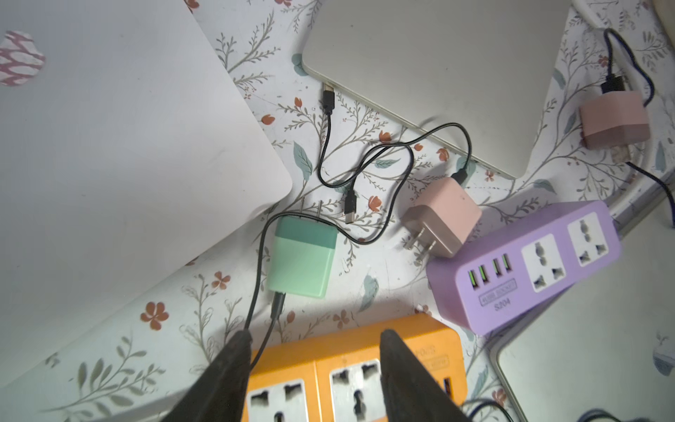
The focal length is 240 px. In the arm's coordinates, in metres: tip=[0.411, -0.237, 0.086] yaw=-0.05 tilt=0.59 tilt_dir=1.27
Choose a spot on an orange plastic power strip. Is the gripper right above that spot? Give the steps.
Orange plastic power strip: at (347, 341)
Where the gripper would land: (303, 296)
Offset right in the image ≈ 0.028 m
Offset up in the image ≈ -0.027 m
Image right, in the arm's axes = (cos(yaw), sin(yaw)) = (cos(-0.05), sin(-0.05)) = (0.999, -0.050)
Image up, in the arm's axes = (-sin(yaw), cos(yaw)) = (0.050, 0.999)
Move = offset right * image right + offset up * image up = 0.028 * (0.999, -0.050) + (-0.027) * (0.050, 0.999) = (0.027, -0.028) m
Target = tip + move = (0.411, -0.237) + (0.027, -0.028) = (0.438, -0.265) m
Length of the move = sqrt(0.027^2 + (-0.028)^2) = 0.039 m
Lined up (within 0.02 m)? 0.039 >= 0.02, so no
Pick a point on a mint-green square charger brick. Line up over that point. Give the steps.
Mint-green square charger brick: at (301, 266)
Where the gripper would land: (303, 296)
Offset right in the image ≈ -0.003 m
Offset up in the image ≈ 0.021 m
Image right, in the arm's axes = (cos(yaw), sin(yaw)) = (cos(-0.05), sin(-0.05)) = (0.999, -0.050)
Image up, in the arm's axes = (-sin(yaw), cos(yaw)) = (0.050, 0.999)
Move = offset right * image right + offset up * image up = -0.003 * (0.999, -0.050) + 0.021 * (0.050, 0.999) = (-0.002, 0.021) m
Target = tip + move = (0.411, -0.237) + (-0.002, 0.021) = (0.409, -0.216) m
Length of the move = sqrt((-0.002)^2 + 0.021^2) = 0.021 m
Lined up before the move (within 0.02 m)? 0.021 >= 0.02, so no
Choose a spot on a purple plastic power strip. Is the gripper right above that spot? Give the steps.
Purple plastic power strip: at (522, 266)
Where the gripper would land: (303, 296)
Offset right in the image ≈ 0.160 m
Offset up in the image ≈ 0.018 m
Image right, in the arm's axes = (cos(yaw), sin(yaw)) = (cos(-0.05), sin(-0.05)) = (0.999, -0.050)
Image up, in the arm's axes = (-sin(yaw), cos(yaw)) = (0.050, 0.999)
Move = offset right * image right + offset up * image up = 0.160 * (0.999, -0.050) + 0.018 * (0.050, 0.999) = (0.161, 0.010) m
Target = tip + move = (0.411, -0.237) + (0.161, 0.010) = (0.572, -0.227) m
Length of the move = sqrt(0.161^2 + 0.010^2) = 0.161 m
Lined up (within 0.02 m)? 0.161 >= 0.02, so no
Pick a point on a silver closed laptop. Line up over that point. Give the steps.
Silver closed laptop: at (438, 55)
Where the gripper would land: (303, 296)
Offset right in the image ≈ 0.103 m
Offset up in the image ≈ 0.171 m
Image right, in the arm's axes = (cos(yaw), sin(yaw)) = (cos(-0.05), sin(-0.05)) = (0.999, -0.050)
Image up, in the arm's axes = (-sin(yaw), cos(yaw)) = (0.050, 0.999)
Move = offset right * image right + offset up * image up = 0.103 * (0.999, -0.050) + 0.171 * (0.050, 0.999) = (0.111, 0.166) m
Target = tip + move = (0.411, -0.237) + (0.111, 0.166) = (0.522, -0.071) m
Length of the move = sqrt(0.111^2 + 0.166^2) = 0.200 m
Lined up before the move (within 0.02 m)? 0.200 >= 0.02, so no
